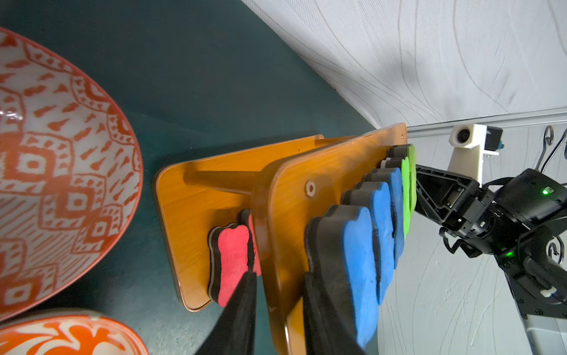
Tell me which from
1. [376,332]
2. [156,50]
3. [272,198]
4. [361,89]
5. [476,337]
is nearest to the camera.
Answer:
[272,198]

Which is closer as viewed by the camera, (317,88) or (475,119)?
(317,88)

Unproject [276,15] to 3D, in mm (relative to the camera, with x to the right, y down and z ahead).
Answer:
(-4, -199, 270)

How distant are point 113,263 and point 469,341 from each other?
2.776ft

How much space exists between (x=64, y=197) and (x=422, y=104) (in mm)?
658

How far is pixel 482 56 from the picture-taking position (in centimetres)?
33.6

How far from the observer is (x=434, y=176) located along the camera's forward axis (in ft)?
0.84

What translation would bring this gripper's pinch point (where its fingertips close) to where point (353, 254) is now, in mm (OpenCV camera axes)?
(33, -15, -5)

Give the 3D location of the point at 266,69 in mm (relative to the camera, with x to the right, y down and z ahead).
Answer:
(-19, -135, 281)

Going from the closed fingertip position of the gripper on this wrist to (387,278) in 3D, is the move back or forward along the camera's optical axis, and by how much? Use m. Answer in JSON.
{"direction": "forward", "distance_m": 0.034}

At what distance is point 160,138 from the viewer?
0.18m

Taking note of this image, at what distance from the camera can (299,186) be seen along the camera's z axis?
0.310 feet

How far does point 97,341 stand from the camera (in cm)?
12.8

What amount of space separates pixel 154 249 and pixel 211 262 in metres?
0.06

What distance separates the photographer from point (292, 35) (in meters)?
0.31

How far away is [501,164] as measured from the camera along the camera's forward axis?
541 mm

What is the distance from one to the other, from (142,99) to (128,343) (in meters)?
0.16

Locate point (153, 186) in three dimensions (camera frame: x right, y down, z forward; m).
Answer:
(-0.109, 0.012, 0.172)

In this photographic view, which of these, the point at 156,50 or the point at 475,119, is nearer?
the point at 156,50

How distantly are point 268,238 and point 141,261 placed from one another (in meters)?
0.15

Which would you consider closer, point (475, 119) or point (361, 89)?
point (361, 89)

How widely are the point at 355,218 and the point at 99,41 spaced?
212mm

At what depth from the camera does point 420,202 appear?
0.26m

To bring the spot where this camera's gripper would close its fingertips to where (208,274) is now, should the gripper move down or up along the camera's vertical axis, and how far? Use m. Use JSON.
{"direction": "down", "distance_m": 0.047}

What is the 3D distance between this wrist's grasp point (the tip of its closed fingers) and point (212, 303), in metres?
0.16

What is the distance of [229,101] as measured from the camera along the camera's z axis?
0.767 feet

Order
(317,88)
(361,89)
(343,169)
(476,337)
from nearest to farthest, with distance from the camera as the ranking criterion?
1. (343,169)
2. (317,88)
3. (361,89)
4. (476,337)
